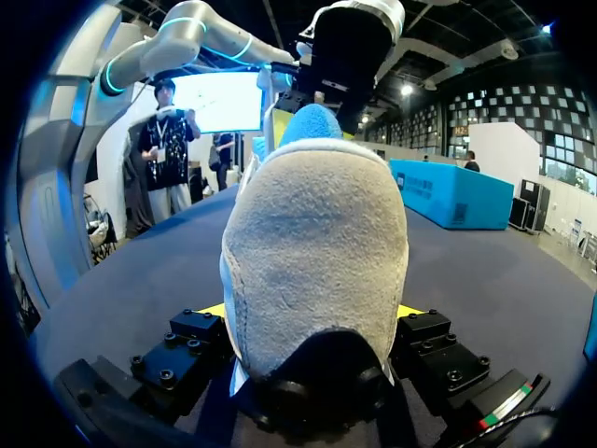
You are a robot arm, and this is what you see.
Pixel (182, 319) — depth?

0.07 m.

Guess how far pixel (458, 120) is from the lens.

4.13 m.

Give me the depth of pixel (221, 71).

1.29 m.

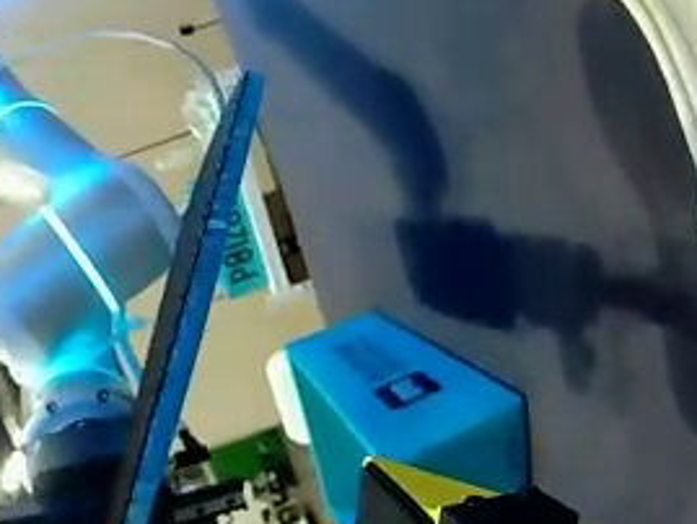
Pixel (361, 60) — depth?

0.53 m.

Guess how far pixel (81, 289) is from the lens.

0.36 m.

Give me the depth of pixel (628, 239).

0.30 m.

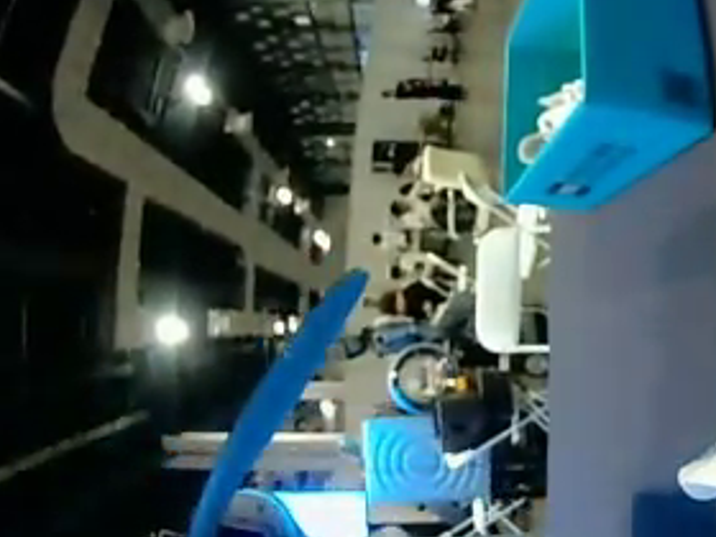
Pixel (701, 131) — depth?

0.44 m.

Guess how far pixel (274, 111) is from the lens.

8.15 m.

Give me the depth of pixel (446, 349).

3.51 m.

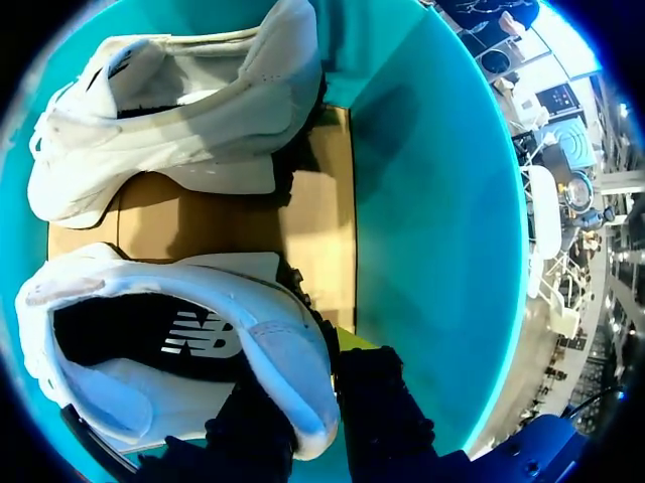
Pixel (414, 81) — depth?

0.09 m.

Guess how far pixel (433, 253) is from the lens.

0.09 m.

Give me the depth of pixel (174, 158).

0.08 m.

